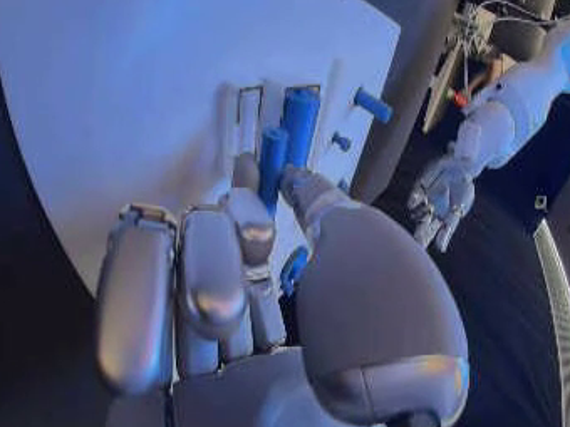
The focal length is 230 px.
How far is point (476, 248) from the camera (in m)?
1.30
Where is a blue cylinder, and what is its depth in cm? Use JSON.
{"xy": [300, 111], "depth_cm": 14.8}
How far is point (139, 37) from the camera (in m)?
0.08
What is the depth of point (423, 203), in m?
0.34
